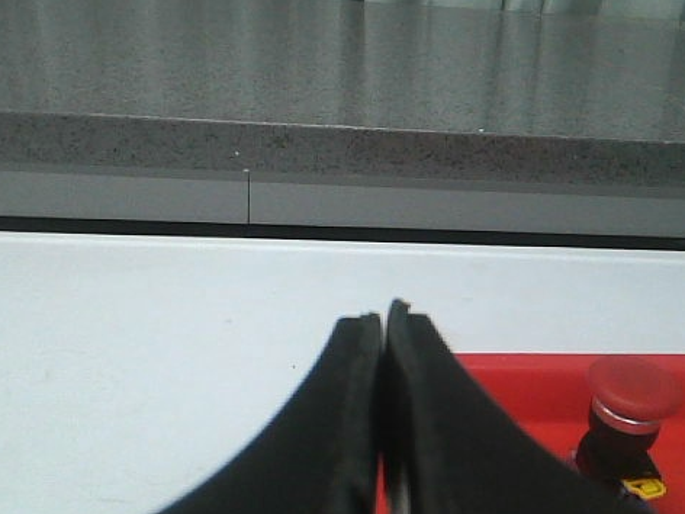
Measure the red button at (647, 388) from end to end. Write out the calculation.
True size ≈ 3.6 cm
Edge pixels: (591, 388), (679, 388)
Size in pixels = 679 − 591 = 88 px
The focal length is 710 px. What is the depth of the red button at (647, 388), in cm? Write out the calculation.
Distance from the camera = focal length × true size / size in pixels = 710 × 3.6 / 88 = 29.0 cm
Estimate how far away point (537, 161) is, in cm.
55.3
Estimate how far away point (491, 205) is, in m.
0.580
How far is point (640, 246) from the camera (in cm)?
60.5
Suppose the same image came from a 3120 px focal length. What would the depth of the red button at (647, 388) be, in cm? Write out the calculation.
Distance from the camera = focal length × true size / size in pixels = 3120 × 3.6 / 88 = 127.6 cm
